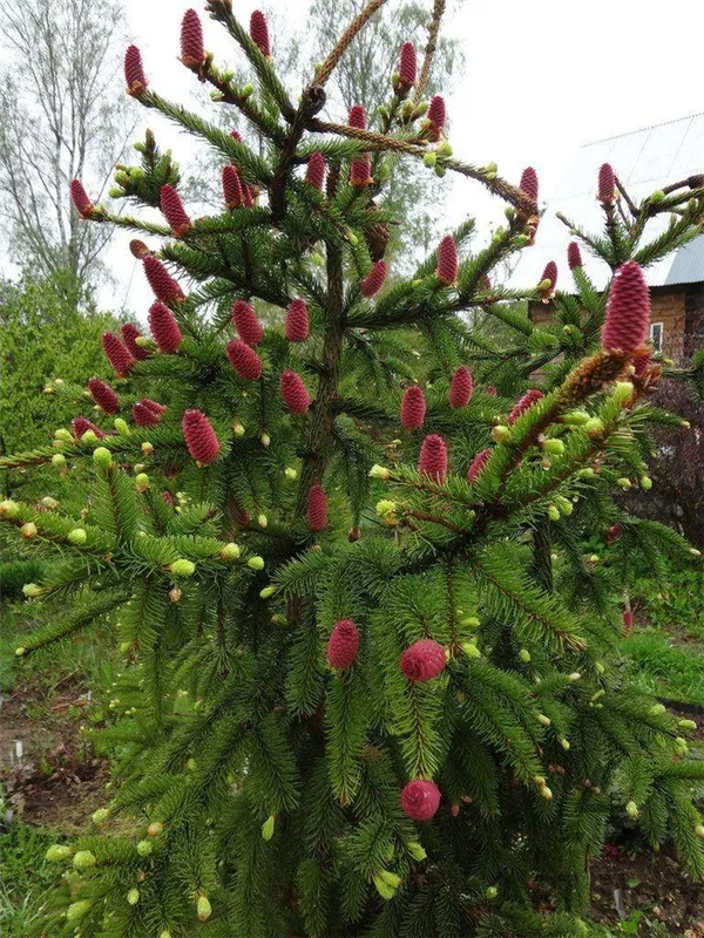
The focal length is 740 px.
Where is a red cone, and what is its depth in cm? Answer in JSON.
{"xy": [627, 310], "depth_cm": 40.7}
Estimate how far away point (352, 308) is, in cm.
98.1
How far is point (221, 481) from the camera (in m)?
0.782
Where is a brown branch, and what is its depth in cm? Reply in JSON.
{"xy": [441, 162], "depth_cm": 69.9}
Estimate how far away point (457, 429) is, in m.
0.856
